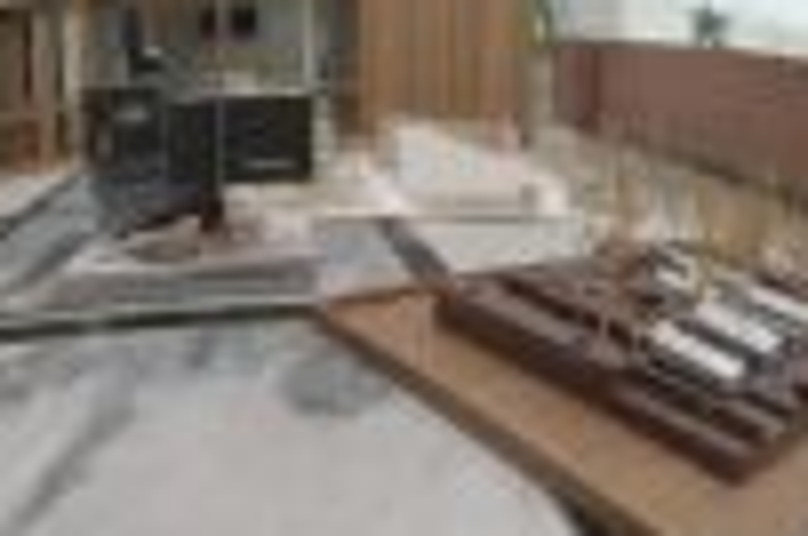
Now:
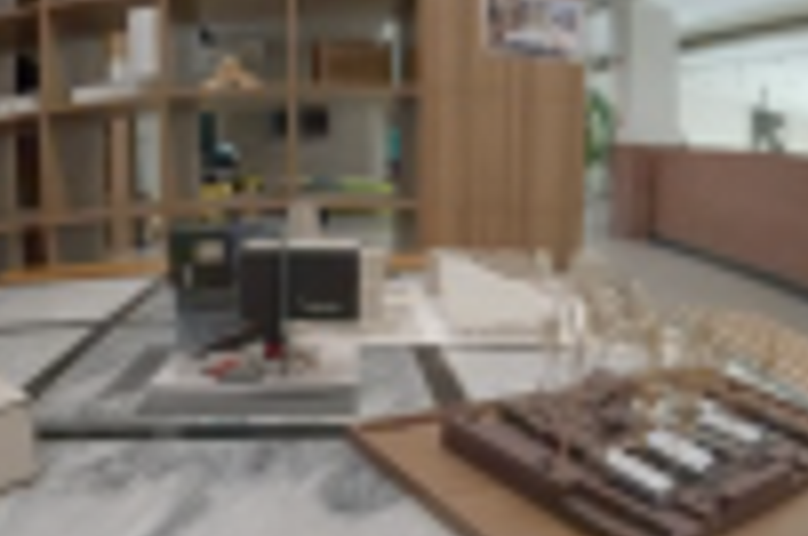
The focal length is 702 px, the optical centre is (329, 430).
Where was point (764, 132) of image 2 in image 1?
[707, 32]
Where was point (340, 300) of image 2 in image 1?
[290, 155]
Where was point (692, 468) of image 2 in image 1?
[757, 349]
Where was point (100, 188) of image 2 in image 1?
[19, 90]
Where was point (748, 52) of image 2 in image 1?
out of view
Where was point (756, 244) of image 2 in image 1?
[705, 138]
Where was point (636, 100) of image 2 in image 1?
out of view
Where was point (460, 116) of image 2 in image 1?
out of view
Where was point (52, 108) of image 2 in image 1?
out of view
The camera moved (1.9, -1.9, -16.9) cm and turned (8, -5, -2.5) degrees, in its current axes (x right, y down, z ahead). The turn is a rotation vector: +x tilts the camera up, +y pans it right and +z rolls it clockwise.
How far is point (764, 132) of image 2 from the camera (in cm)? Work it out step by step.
Match in image 1: (707, 32)
Lens distortion: too large to triangulate
Depth by eye ~ 558.4 cm
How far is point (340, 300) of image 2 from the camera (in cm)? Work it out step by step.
Match in image 1: (290, 155)
Lens distortion: too large to triangulate
Depth by eye ~ 88.6 cm
